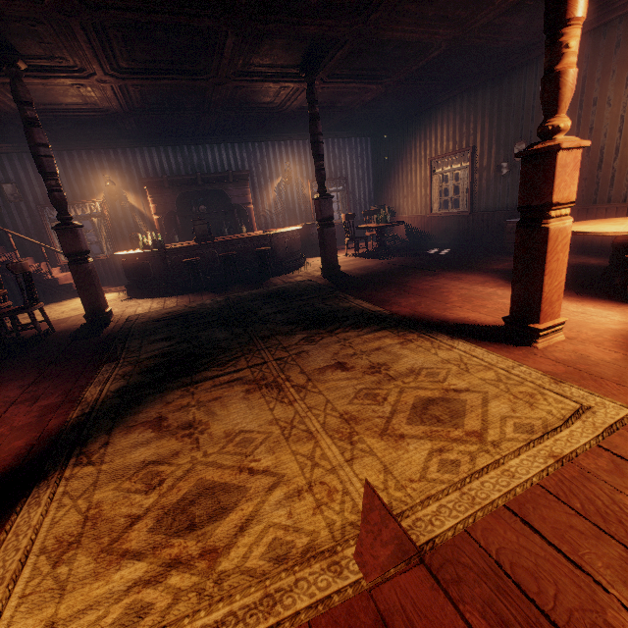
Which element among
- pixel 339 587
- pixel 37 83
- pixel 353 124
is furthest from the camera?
pixel 353 124

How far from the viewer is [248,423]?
2.22 meters

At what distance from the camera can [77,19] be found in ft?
12.6

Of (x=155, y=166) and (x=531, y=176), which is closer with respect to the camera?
(x=531, y=176)

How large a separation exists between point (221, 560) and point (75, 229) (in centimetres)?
551

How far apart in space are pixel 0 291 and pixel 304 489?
578cm

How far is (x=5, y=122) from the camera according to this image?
663cm

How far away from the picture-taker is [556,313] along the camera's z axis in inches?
111

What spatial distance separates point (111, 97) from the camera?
6.11 m

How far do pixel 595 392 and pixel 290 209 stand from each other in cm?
1042

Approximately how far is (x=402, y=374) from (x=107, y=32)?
224 inches

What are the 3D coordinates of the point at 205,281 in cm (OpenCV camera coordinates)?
(-275, -83, 797)

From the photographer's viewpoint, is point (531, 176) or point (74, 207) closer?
point (531, 176)

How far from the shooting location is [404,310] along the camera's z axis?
165 inches

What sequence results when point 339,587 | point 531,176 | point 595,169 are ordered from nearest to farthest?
point 339,587 < point 531,176 < point 595,169

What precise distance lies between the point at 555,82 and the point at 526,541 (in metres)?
2.95

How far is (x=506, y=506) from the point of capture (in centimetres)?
145

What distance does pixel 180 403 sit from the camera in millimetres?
2566

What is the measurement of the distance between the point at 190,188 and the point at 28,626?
33.1 feet

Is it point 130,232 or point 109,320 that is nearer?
point 109,320

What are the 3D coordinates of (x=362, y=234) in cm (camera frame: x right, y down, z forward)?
(194, -319, 1252)

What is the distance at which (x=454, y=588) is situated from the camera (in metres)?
1.17

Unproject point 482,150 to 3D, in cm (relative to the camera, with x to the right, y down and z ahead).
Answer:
(416, -404, 776)
